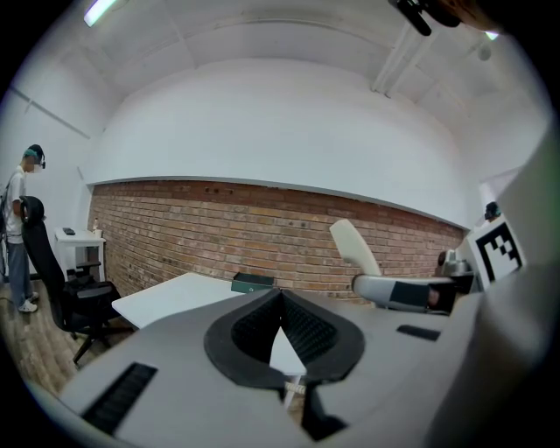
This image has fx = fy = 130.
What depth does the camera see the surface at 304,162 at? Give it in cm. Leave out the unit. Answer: 78.8
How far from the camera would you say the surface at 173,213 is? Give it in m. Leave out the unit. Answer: 0.885
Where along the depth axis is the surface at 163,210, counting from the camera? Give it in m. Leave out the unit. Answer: 0.885
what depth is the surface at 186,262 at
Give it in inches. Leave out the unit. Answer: 33.5
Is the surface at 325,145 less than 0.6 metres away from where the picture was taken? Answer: No
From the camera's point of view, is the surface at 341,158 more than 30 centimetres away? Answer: Yes
